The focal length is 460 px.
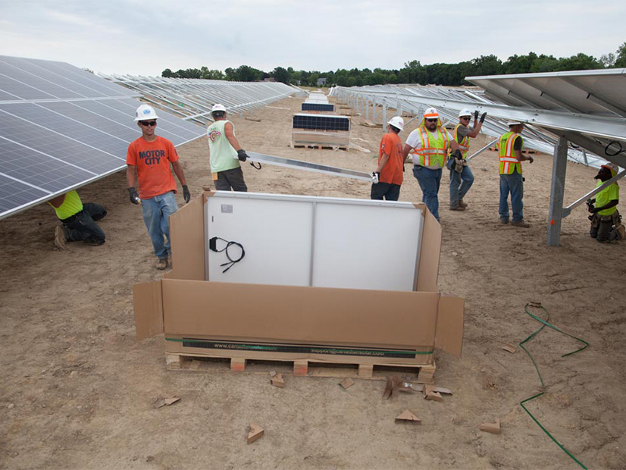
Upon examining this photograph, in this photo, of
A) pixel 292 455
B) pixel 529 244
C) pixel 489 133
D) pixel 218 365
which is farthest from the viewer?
pixel 489 133

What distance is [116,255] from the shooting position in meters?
6.05

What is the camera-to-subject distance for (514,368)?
4004mm

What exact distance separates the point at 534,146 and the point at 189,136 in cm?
731

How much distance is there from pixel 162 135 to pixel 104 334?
547 centimetres

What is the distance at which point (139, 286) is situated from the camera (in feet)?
11.3

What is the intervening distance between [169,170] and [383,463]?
3.84m

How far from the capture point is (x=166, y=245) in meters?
5.86

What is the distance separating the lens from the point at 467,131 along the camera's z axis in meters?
7.91

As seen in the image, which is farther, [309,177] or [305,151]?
[305,151]

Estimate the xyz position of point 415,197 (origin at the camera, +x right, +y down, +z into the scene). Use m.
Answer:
(2.19, -0.80, 9.70)

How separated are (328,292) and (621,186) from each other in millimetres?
11297

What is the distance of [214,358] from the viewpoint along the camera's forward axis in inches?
153

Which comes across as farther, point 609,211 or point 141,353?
point 609,211

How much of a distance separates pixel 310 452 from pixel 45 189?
4.16m

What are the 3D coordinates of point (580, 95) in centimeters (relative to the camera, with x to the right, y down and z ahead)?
(305, -159, 520)

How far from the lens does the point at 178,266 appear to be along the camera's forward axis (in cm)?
408

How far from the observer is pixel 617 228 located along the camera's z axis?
721cm

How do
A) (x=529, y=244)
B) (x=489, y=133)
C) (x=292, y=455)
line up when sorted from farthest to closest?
(x=489, y=133) → (x=529, y=244) → (x=292, y=455)

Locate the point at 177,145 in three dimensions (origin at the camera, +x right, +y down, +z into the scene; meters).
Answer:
(-2.50, -1.64, 8.41)

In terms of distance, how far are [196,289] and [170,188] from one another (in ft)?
7.05

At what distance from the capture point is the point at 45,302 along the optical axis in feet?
15.6

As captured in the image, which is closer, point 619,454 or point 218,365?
point 619,454
